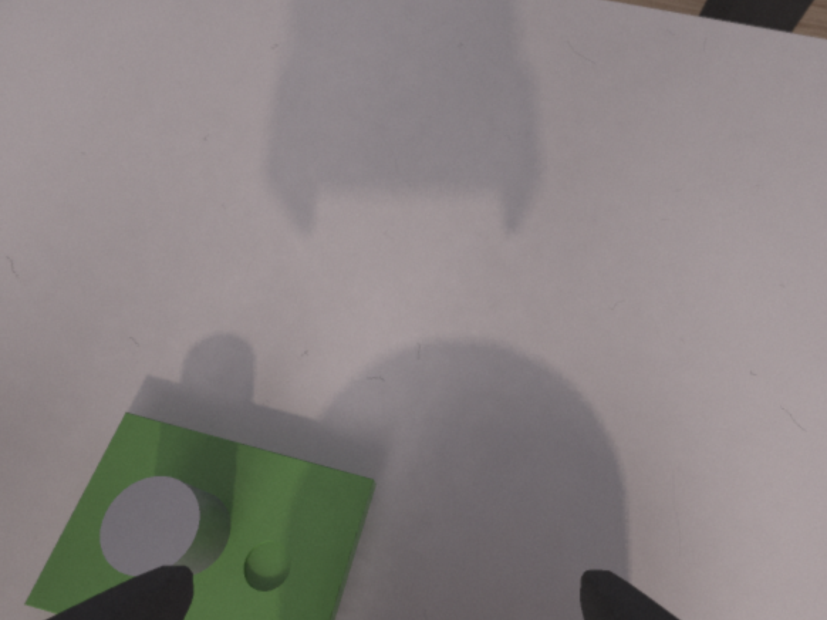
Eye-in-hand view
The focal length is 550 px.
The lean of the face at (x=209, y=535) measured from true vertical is 0°.
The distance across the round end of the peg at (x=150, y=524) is 1.1 in.
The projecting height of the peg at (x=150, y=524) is 1.2 in.
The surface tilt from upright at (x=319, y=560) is 90°.
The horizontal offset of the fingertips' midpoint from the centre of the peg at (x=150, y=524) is 3.0 in.
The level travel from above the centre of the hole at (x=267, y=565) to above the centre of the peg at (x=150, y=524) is 1.2 in.
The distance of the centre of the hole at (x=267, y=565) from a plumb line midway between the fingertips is 1.8 in.
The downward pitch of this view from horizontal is 63°.
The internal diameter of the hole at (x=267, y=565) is 0.6 in.
